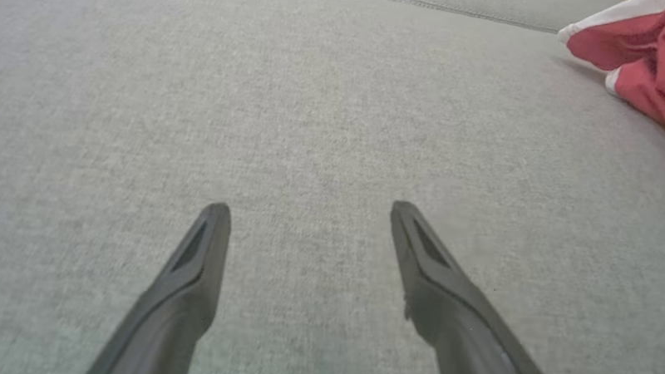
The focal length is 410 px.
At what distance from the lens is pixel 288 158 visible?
17.3 cm

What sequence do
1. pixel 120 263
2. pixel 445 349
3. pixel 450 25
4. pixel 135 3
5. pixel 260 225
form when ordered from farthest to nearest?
1. pixel 450 25
2. pixel 135 3
3. pixel 260 225
4. pixel 120 263
5. pixel 445 349

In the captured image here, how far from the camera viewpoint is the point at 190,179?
154mm

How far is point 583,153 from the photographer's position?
0.732 ft

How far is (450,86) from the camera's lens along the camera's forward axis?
24.5cm

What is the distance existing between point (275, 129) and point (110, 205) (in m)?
0.077

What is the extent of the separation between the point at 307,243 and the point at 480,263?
6.6 centimetres

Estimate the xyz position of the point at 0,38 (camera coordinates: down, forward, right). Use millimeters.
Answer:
(-78, 196, -173)

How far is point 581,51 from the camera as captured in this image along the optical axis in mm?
310

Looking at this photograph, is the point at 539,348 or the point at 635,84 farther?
the point at 635,84

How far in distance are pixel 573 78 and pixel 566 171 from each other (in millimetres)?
129

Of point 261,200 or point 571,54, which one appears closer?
point 261,200

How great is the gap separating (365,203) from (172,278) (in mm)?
100

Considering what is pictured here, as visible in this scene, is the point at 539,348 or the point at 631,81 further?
the point at 631,81

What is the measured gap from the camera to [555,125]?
0.238 meters

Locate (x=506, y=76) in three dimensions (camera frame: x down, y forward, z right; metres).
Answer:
(-0.073, 0.272, 0.114)

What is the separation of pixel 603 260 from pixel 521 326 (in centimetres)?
5.7

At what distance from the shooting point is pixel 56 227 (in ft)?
0.425

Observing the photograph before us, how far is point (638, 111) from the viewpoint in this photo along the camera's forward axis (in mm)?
276

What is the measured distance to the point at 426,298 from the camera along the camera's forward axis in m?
0.082

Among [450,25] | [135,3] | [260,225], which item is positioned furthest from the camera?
[450,25]

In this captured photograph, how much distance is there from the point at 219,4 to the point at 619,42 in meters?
0.280

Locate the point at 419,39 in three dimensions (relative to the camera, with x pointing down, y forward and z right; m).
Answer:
(-0.106, 0.293, 0.062)
